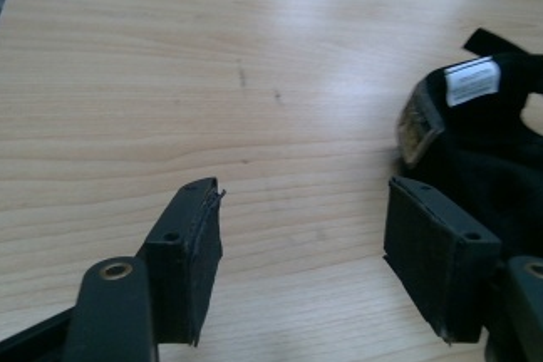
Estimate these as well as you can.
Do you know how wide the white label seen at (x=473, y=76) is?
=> 1.8 cm
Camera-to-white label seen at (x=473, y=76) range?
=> 17.5 cm
